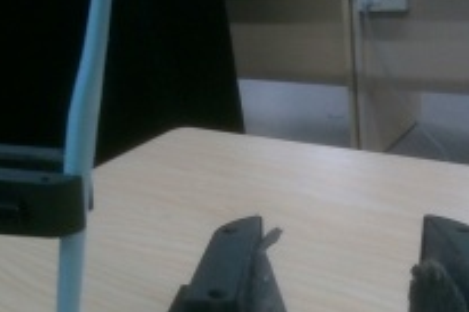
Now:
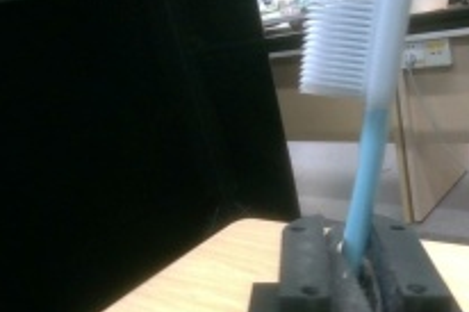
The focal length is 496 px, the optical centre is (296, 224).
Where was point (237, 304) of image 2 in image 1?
[167, 194]
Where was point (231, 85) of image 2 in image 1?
[185, 11]
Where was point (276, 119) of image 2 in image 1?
[229, 50]
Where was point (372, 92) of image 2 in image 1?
moved
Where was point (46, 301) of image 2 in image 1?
out of view
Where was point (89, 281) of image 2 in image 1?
hidden
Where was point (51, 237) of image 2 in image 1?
out of view
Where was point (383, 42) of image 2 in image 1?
moved
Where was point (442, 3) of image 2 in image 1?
out of view
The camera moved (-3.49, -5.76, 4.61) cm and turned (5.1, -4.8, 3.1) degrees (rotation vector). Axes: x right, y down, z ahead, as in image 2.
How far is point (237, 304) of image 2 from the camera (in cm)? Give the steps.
Match in image 1: (167, 194)
Lens distortion: small
With the camera's turn undone = (167, 194) rotated by (-5.1, 4.8, -3.1) degrees = (210, 244)
Disparity in y = 244 − 304 = -60 px
Pixels from centre = 244 − 224 = 20 px
Depth = (focal length × move down − pixels from centre × move ahead) ÷ disparity = (496 × (-5.76) − 20 × 4.61) ÷ (-60) = (-2856.96 − 92.2) ÷ (-60) = -2949.16 ÷ (-60) = 49.2 cm
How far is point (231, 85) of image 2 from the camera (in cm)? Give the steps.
Match in image 1: (185, 11)
Lens distortion: small
With the camera's turn undone = (185, 11) rotated by (-5.1, 4.8, -3.1) degrees = (221, 69)
Disparity in y = 69 − 85 = -16 px
Pixels from centre = 69 − 224 = -155 px
Depth = (focal length × move down − pixels from centre × move ahead) ÷ disparity = (496 × (-5.76) − (-155) × 4.61) ÷ (-16) = (-2856.96 − (-714.55)) ÷ (-16) = -2142.41 ÷ (-16) = 133.9 cm
